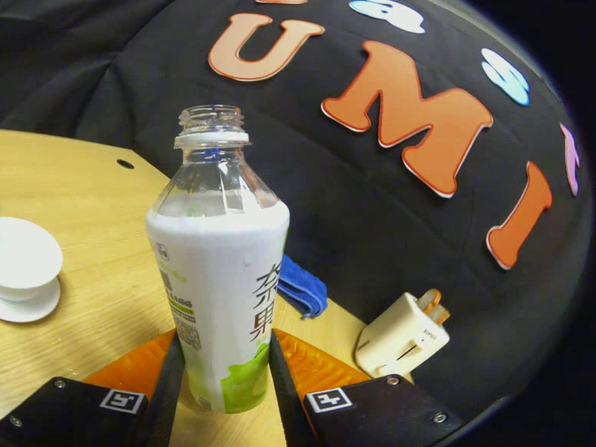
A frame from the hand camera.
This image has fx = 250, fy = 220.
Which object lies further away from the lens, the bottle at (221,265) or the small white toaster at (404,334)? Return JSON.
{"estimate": "small white toaster"}
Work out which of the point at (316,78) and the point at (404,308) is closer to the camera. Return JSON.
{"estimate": "point at (404,308)"}
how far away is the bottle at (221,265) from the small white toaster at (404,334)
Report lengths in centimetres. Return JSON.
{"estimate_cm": 41.6}
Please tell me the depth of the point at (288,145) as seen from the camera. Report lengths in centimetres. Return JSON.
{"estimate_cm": 55.0}
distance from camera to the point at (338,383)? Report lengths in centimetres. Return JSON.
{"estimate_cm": 8.2}
